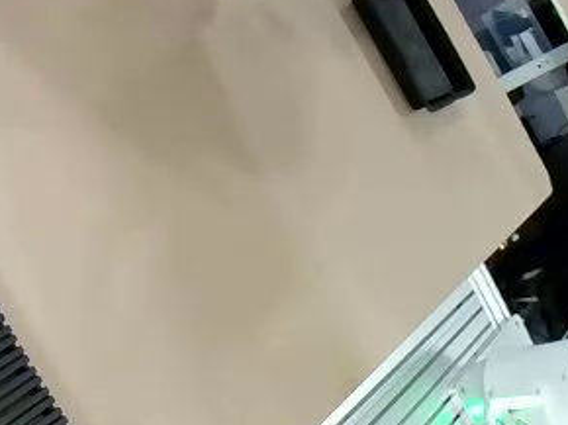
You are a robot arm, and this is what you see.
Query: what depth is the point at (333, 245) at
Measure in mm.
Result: 696 mm
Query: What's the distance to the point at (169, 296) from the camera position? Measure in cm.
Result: 55.9 cm
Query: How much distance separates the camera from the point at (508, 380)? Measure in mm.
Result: 967 mm
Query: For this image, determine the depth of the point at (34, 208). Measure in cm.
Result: 51.1 cm
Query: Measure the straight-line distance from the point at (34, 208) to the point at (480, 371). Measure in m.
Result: 0.718 m
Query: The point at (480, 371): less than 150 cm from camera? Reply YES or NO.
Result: YES
